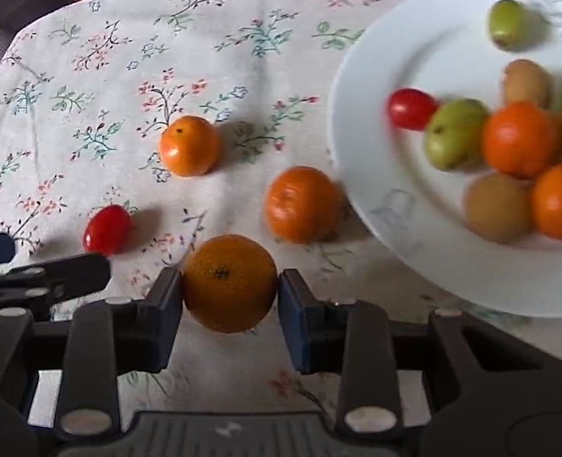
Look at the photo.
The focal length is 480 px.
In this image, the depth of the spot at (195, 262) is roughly 14 cm.
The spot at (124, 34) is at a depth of 34 cm.
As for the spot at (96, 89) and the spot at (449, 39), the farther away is the spot at (96, 89).
